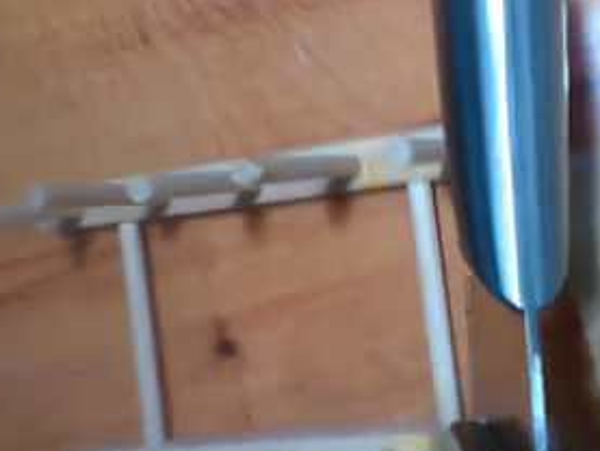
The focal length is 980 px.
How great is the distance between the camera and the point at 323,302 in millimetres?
412

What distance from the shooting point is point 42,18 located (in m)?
0.453

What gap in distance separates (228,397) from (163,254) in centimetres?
6.9

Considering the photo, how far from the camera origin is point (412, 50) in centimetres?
39.3

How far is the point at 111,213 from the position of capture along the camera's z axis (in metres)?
0.423

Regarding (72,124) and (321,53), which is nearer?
(321,53)

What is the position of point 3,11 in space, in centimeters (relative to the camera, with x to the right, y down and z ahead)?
(-13.8, -9.9, 46.0)

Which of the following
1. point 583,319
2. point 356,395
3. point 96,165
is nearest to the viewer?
point 583,319

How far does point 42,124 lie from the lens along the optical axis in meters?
0.456

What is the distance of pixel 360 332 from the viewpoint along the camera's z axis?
1.337 feet

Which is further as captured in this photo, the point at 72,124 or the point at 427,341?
the point at 72,124

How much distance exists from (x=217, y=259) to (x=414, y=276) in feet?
0.290

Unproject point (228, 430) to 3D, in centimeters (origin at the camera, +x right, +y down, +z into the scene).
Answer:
(-3.1, 9.0, 43.0)

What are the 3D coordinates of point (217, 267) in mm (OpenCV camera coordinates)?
(-36, 18, 429)

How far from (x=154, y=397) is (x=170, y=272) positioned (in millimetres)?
55

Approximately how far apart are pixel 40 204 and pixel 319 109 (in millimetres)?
132

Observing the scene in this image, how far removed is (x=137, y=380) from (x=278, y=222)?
0.323 ft

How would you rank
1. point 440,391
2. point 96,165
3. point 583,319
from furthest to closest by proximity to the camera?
point 96,165 → point 440,391 → point 583,319

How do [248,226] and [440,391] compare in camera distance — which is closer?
[440,391]

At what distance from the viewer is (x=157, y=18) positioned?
0.432 meters

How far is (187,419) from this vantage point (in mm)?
437

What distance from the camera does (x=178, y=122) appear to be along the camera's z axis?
43.2 centimetres

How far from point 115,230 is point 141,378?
67 millimetres
